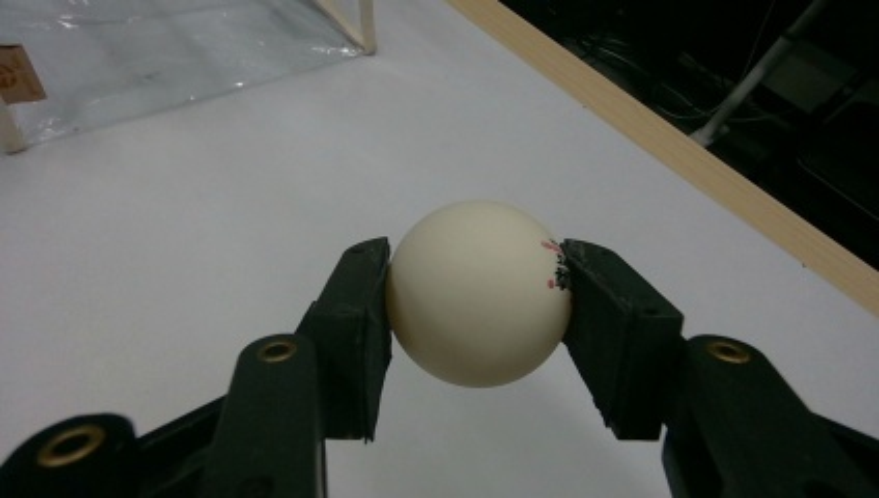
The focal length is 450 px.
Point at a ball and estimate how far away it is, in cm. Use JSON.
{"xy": [477, 295], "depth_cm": 8.1}
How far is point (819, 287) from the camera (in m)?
0.304
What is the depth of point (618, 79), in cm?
162.1
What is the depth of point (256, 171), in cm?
27.3
